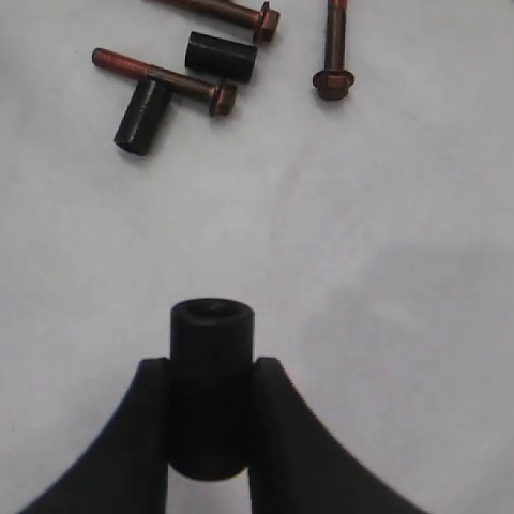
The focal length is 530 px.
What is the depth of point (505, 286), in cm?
26.4
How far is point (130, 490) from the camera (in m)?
0.071
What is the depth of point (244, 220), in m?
0.261
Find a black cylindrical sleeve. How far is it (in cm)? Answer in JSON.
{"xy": [211, 333], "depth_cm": 10.4}
